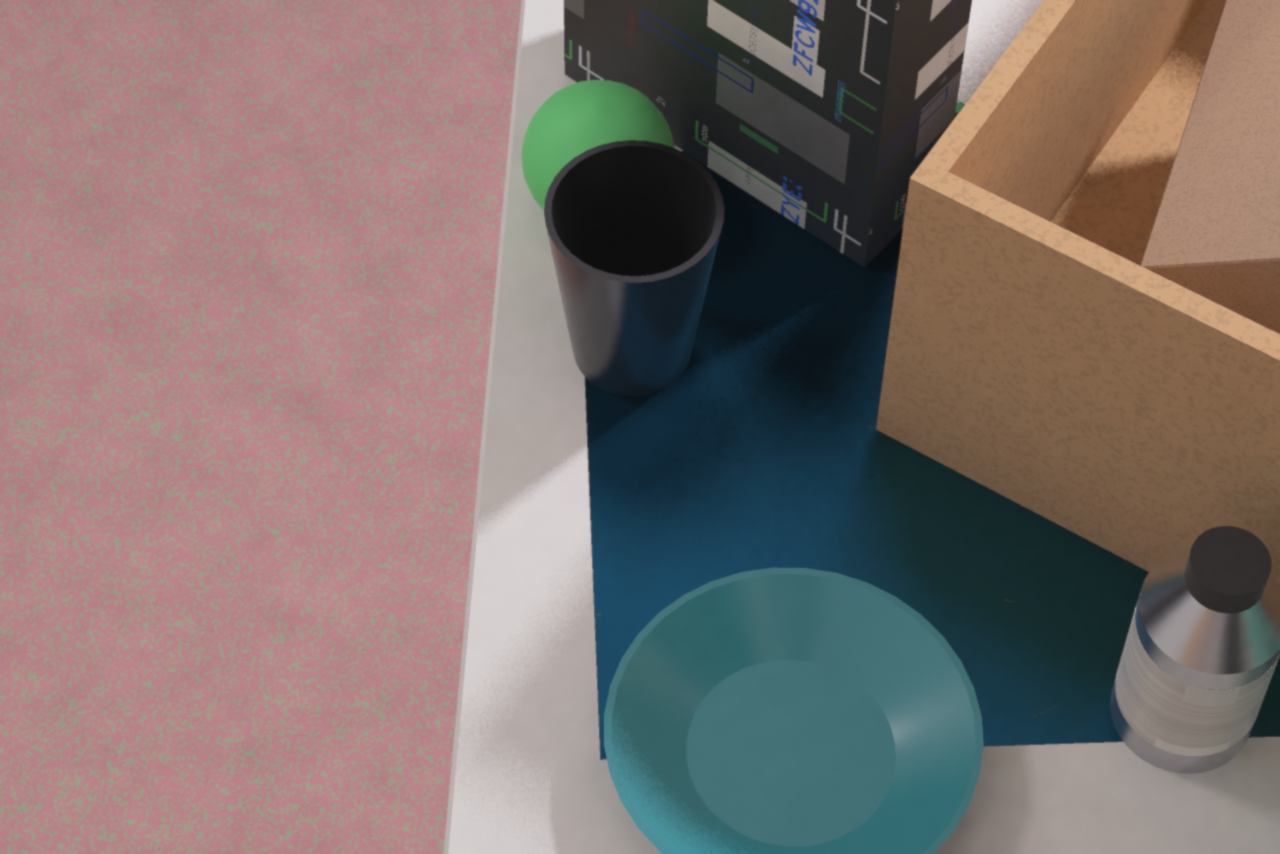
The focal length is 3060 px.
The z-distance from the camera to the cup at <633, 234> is 1.29 m.
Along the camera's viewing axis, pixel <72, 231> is 2.53 m out.
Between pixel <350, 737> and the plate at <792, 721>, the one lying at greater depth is pixel <350, 737>.
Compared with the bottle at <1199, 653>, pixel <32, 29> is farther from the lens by 1.52 m.
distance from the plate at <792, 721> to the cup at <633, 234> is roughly 0.22 m
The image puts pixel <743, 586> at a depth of 1.23 m.
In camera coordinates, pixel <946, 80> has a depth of 1.29 m.
